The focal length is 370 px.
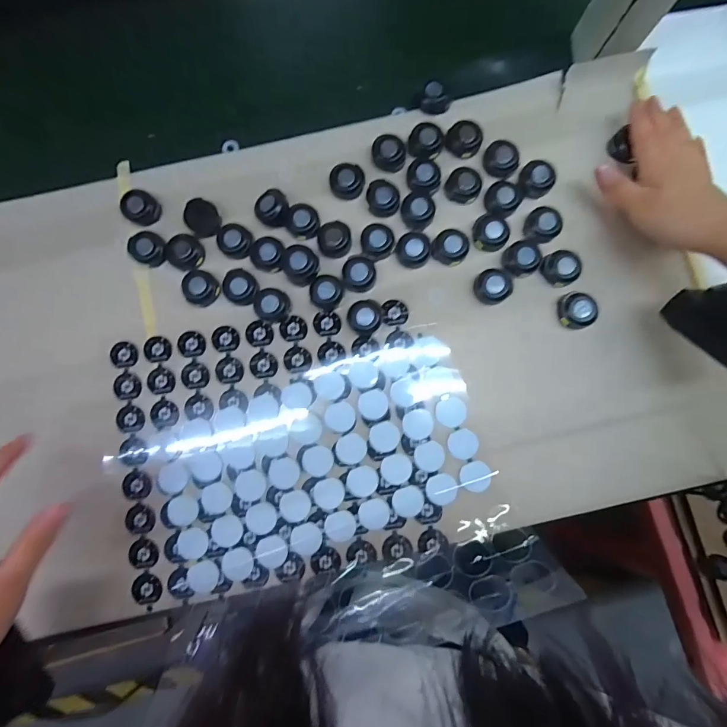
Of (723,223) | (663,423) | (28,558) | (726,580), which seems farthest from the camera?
(726,580)

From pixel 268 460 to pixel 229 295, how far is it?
142mm

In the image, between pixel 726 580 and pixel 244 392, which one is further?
pixel 726 580

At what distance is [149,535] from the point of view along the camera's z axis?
0.303 meters

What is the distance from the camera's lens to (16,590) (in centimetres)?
21.7

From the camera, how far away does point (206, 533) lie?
11.84 inches

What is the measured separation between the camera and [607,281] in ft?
1.050

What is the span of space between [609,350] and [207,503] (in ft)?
1.200

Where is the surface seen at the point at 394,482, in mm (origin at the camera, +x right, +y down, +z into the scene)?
(25, 97, 301)

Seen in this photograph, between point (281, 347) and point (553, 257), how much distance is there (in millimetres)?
241

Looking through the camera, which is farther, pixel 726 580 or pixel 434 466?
pixel 726 580

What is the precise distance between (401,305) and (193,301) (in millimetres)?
176

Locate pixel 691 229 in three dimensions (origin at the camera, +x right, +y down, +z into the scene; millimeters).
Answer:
(227, -93, 255)

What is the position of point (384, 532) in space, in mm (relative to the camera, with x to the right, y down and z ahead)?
(17, 137, 299)

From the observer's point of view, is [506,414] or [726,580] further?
[726,580]

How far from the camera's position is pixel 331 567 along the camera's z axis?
0.296 m

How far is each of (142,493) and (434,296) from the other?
295mm

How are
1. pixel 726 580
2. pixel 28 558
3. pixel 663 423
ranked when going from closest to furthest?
pixel 28 558 < pixel 663 423 < pixel 726 580

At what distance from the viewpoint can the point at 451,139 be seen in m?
0.323

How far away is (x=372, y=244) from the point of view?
31.2 centimetres

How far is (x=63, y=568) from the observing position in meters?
0.301

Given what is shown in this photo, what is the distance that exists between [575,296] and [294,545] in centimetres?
30.6

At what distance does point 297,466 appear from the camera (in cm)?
30.4
